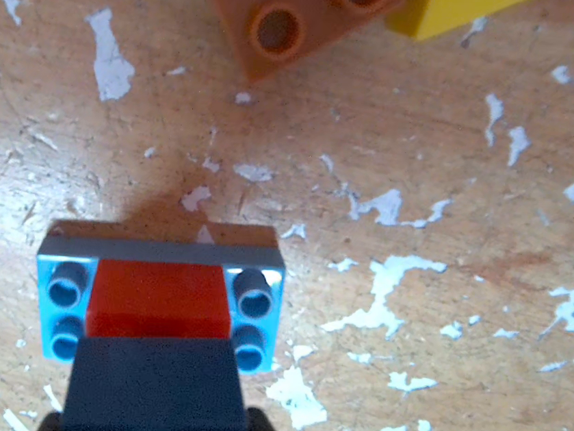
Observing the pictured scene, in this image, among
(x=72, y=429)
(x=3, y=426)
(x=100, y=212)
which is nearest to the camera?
(x=72, y=429)

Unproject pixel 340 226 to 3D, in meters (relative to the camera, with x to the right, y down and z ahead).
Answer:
(0.012, 0.002, 0.130)

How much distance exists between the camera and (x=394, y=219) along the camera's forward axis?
13.3cm

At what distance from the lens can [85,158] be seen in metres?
0.107

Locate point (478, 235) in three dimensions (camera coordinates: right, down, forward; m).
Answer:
(0.047, 0.004, 0.140)

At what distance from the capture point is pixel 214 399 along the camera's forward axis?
0.276 ft

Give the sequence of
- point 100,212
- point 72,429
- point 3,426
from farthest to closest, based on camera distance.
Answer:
1. point 3,426
2. point 100,212
3. point 72,429

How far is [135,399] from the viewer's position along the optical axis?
3.14 inches

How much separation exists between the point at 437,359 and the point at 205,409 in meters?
0.093

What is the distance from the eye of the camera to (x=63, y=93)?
99 mm

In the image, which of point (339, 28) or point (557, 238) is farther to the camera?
point (557, 238)

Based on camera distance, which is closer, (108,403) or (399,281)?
(108,403)

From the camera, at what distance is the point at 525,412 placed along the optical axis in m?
0.172

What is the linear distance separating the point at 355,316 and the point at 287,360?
0.076ft

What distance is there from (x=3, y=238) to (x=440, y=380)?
0.134 meters

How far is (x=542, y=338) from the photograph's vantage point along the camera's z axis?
0.525 ft

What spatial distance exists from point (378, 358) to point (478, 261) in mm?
37

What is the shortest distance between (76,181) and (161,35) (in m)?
0.041

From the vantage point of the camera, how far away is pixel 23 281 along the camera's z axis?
11.7cm

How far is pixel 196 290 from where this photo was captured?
109mm

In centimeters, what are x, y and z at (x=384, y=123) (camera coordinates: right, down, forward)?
(2.2, -2.1, 12.0)

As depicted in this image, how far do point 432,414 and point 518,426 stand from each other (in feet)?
0.089
